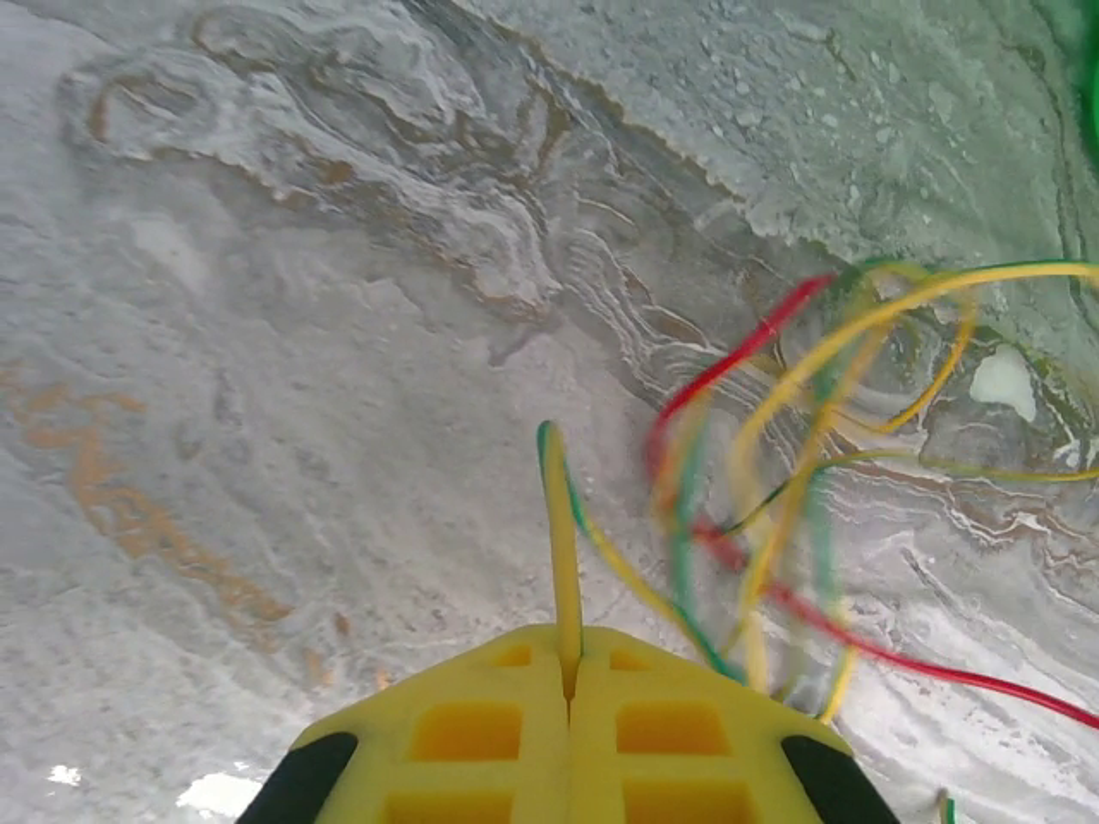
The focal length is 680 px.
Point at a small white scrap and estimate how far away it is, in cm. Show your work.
Pixel: (1001, 378)
Edges: (1002, 402), (1021, 354)
Size in pixels = sqrt((1021 - 1002)^2 + (402 - 354)^2) = 52 px
Real size ≈ 1.4 cm
Depth = focal length * real size / size in pixels = 680 * 1.4 / 52 = 18.3 cm
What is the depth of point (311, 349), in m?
0.138
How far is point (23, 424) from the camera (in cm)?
12.5
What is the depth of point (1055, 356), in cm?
18.0
